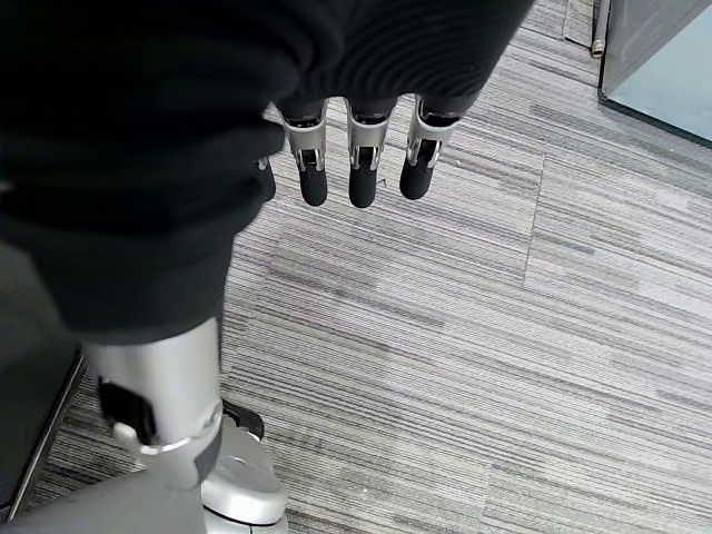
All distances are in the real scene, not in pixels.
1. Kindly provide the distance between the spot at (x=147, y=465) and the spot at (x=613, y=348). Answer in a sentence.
Taking depth into account, the spot at (x=147, y=465) and the spot at (x=613, y=348) are 0.748m apart.
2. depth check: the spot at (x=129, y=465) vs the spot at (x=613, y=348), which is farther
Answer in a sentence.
Of the spot at (x=129, y=465) and the spot at (x=613, y=348), the one sitting further away is the spot at (x=613, y=348).
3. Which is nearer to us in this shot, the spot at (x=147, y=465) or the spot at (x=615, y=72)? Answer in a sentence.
Of the two, the spot at (x=147, y=465) and the spot at (x=615, y=72), the one nearest the camera is the spot at (x=147, y=465).
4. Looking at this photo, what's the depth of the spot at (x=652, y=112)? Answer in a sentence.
The z-distance from the camera to the spot at (x=652, y=112) is 0.706m.
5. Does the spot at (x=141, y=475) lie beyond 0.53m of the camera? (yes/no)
No.
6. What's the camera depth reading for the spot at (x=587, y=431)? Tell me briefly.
The spot at (x=587, y=431) appears at a camera distance of 0.574m.
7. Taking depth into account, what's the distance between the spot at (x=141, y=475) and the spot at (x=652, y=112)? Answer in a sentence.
The distance of the spot at (x=141, y=475) from the spot at (x=652, y=112) is about 1.016m.
